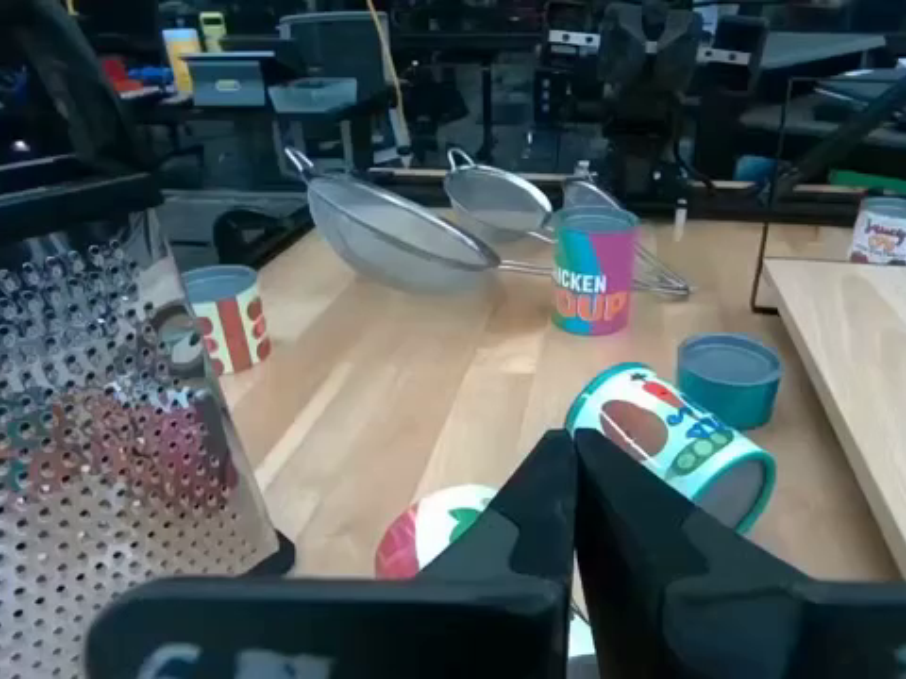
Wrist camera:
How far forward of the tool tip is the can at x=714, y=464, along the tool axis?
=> 5 inches.
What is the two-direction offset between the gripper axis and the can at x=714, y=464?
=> 3 inches right, 3 inches down.
